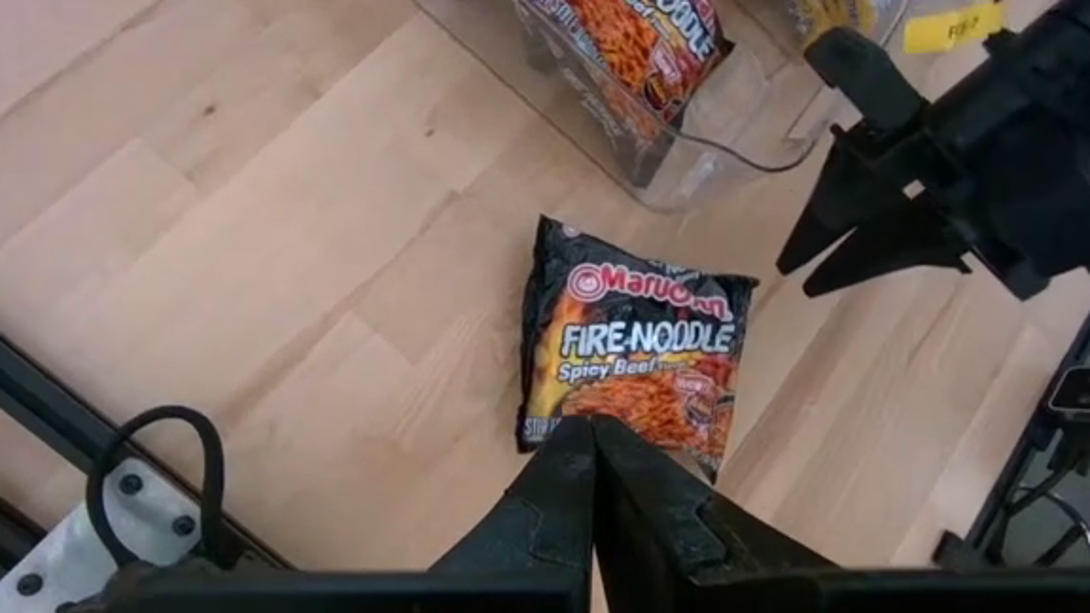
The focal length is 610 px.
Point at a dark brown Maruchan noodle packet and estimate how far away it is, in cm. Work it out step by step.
Pixel: (634, 322)
Edge pixels: (523, 332), (736, 368)
Apparent size = √((736 - 523)² + (368 - 332)²) = 216 px
Actual size ≈ 12.7 cm
Depth = focal length × actual size / apparent size = 610 × 12.7 / 216 = 35.9 cm
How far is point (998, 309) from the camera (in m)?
0.46
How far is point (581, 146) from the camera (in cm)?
38.0
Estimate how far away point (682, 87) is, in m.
0.36
